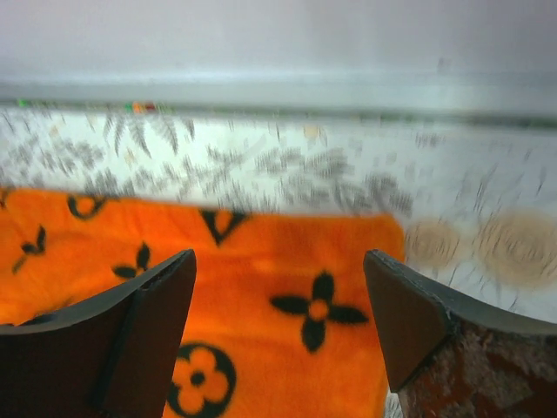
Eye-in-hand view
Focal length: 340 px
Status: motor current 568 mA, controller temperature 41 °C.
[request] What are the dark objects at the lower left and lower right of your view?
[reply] Your gripper's fingers
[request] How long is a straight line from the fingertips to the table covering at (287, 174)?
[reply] 3.7 inches
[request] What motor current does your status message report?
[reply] 568 mA
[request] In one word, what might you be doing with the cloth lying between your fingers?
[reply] Folding
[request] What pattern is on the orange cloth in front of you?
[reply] Black flowers and geometric motifs
